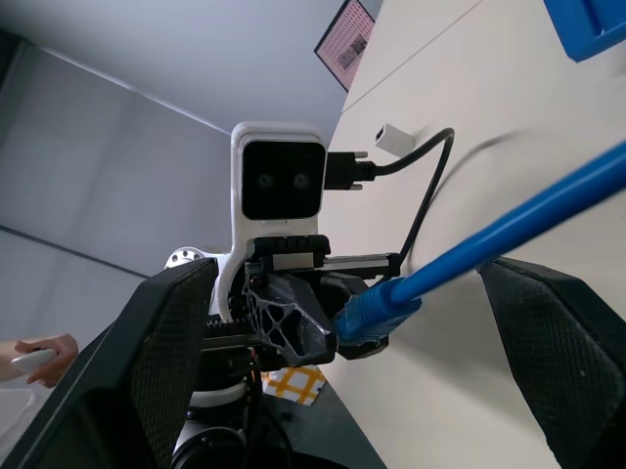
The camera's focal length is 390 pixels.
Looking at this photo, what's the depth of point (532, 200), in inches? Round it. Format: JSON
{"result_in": 2}

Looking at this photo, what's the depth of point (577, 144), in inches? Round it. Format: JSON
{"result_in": 8}

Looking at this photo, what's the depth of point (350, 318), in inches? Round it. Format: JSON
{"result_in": 4}

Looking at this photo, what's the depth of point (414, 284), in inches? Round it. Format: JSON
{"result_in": 3}

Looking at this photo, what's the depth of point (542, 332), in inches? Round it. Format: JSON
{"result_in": 3}

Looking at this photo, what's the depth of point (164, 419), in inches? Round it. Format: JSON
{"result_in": 3}

